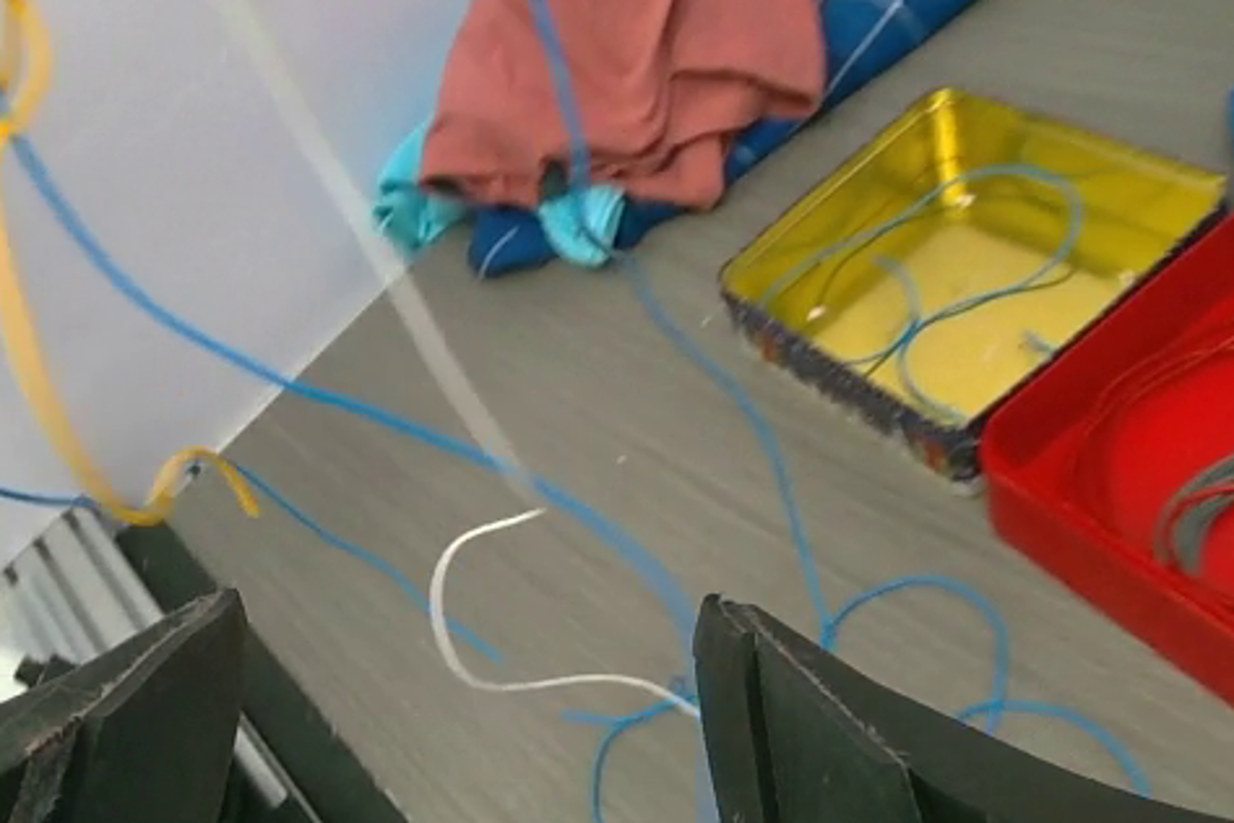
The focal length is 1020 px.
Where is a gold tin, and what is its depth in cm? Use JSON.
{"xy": [998, 196], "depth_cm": 55.1}
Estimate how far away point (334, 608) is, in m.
0.60
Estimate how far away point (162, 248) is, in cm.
70.8
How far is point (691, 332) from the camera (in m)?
0.60
